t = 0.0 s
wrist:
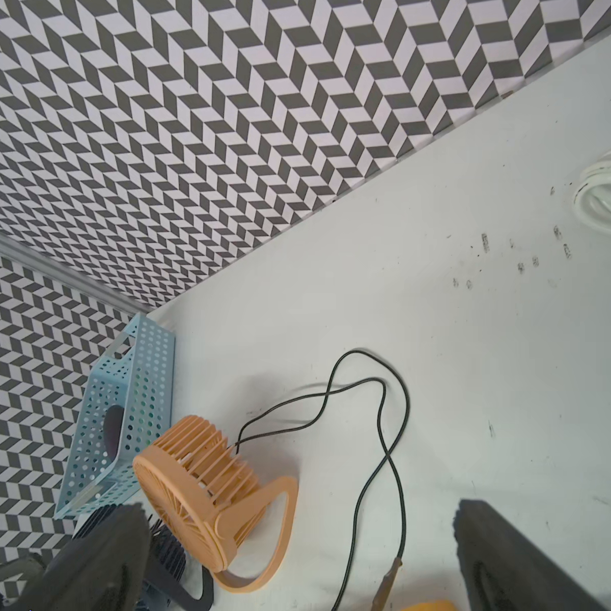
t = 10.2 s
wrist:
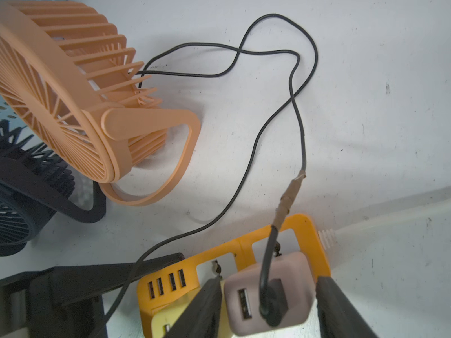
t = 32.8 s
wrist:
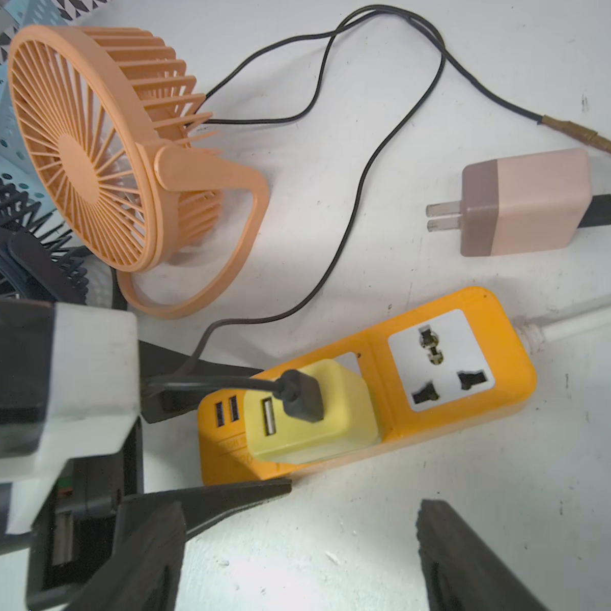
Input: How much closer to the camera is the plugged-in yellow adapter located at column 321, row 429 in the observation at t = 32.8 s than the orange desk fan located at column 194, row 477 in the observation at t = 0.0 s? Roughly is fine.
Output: 173 millimetres.
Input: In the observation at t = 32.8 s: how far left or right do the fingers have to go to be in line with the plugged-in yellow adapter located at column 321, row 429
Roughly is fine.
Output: Right by 12 millimetres.
